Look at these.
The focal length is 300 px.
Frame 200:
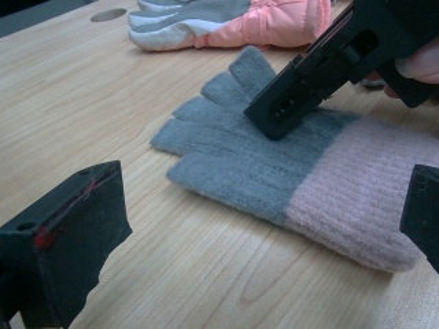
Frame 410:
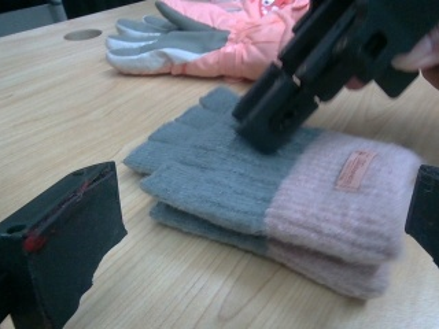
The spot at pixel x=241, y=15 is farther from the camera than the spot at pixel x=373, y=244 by 22.4 cm.
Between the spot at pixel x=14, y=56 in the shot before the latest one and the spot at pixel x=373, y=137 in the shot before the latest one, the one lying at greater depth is the spot at pixel x=14, y=56 in the shot before the latest one.
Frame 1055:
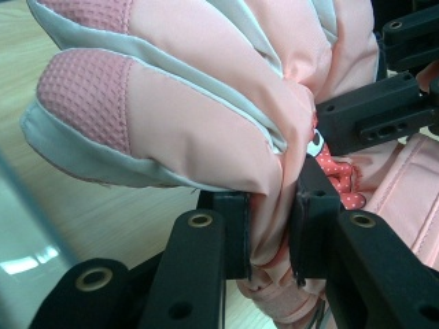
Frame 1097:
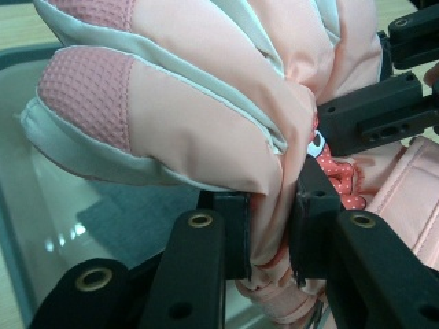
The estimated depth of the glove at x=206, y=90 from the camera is 7.5 cm.
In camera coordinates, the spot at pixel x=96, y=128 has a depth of 7.0 cm.
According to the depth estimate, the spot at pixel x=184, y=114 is 7.3 cm from the camera.
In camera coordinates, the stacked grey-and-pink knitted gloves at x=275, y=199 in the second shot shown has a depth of 13.6 cm.
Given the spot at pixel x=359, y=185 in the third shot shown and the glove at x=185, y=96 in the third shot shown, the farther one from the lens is the spot at pixel x=359, y=185 in the third shot shown.
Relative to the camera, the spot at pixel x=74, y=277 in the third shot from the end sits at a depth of 7.2 cm.
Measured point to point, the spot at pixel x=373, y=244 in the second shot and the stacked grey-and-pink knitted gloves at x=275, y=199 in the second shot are 4.6 cm apart.
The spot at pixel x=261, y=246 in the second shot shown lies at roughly 14.2 cm from the camera.
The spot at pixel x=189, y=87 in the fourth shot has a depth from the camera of 7.3 cm.
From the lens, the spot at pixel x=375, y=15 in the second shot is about 10.9 cm away.
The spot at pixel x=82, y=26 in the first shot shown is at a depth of 39.8 cm.
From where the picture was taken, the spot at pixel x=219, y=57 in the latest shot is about 7.3 cm away.
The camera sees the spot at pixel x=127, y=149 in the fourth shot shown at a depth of 7.2 cm.
